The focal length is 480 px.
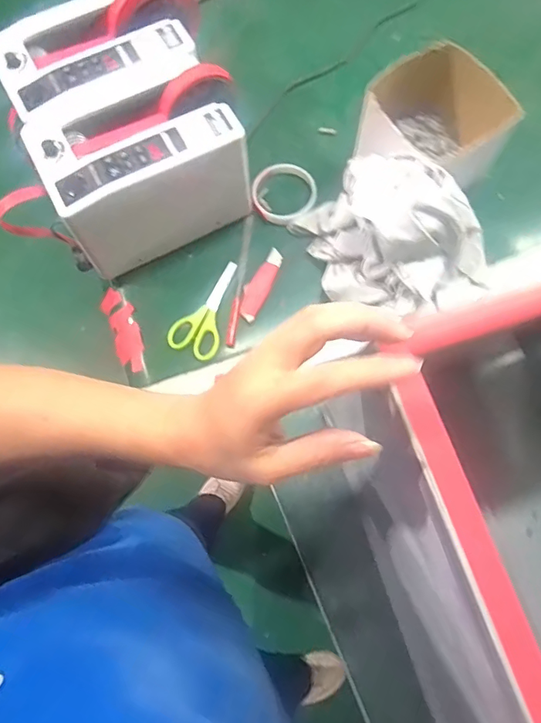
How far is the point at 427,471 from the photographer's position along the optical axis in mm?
249

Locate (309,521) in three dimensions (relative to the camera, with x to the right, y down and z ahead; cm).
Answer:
(4.2, 17.3, 53.6)

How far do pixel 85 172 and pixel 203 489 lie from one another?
874 millimetres

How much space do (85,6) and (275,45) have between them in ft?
0.948

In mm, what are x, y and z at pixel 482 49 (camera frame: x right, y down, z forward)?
(335, -493, 733)

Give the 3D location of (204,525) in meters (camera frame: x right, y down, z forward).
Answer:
(-0.153, 0.377, 1.143)

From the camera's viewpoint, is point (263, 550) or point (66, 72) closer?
point (66, 72)

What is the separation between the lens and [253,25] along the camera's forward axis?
723 mm

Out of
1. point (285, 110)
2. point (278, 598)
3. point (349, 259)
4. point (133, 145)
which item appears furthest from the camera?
point (278, 598)

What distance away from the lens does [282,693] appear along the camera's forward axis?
1104 mm

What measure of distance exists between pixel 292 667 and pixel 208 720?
1.006 metres

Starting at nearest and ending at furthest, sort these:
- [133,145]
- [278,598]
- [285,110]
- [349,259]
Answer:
[133,145]
[349,259]
[285,110]
[278,598]

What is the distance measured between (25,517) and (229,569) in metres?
1.033

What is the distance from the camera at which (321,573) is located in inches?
20.77

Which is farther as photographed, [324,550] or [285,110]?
[285,110]

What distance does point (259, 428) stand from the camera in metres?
0.228

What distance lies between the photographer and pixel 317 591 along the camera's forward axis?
52.2cm

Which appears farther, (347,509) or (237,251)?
(237,251)

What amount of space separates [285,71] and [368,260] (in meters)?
0.367

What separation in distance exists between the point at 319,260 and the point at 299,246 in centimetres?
3.4

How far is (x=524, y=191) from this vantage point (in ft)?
2.530

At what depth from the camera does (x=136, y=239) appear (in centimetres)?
56.8

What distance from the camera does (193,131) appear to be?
49.7 cm
